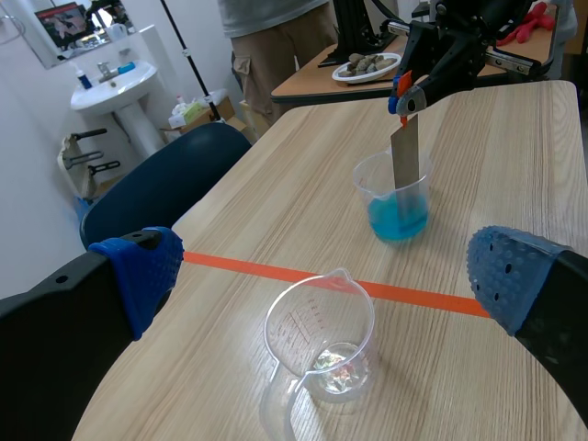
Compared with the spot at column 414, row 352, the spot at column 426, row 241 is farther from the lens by 10.4cm.
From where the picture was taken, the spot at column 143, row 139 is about 239.9cm away.
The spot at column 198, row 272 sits 53.2cm from the camera.
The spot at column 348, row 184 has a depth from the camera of 59.0cm.
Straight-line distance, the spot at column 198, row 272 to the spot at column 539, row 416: 42.6cm.
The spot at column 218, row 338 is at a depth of 42.8cm.
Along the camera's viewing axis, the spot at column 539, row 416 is 27.2cm out.
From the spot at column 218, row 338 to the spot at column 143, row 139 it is 229.4cm.
